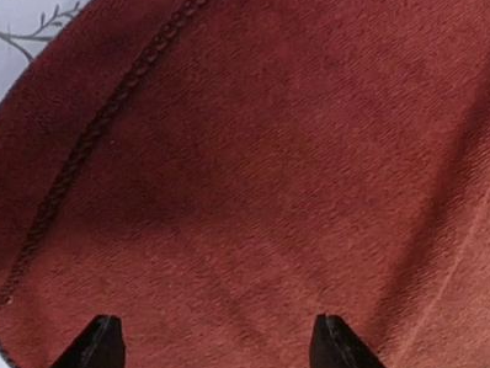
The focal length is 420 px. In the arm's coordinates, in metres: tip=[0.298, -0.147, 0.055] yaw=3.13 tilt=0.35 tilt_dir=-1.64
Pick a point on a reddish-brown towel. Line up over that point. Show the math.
Reddish-brown towel: at (334, 104)
Going straight down, the gripper lands at: (215, 256)
Error right in the picture ~ 0.041 m
Error up in the picture ~ 0.053 m
Picture right, in the arm's axes = (cos(yaw), sin(yaw)) = (cos(3.13), sin(3.13)) = (-1.000, 0.012)
Picture up, in the arm's axes = (-sin(yaw), cos(yaw)) = (-0.012, -1.000)
Move = error right * picture right + error up * picture up = 0.041 * (-1.000, 0.012) + 0.053 * (-0.012, -1.000) = (-0.042, -0.053) m
Target = tip + move = (0.298, -0.147) + (-0.042, -0.053) = (0.256, -0.200) m
Length of the move = sqrt((-0.042)**2 + (-0.053)**2) = 0.068 m
Already lined up (within 0.02 m)? 0.068 >= 0.02, so no
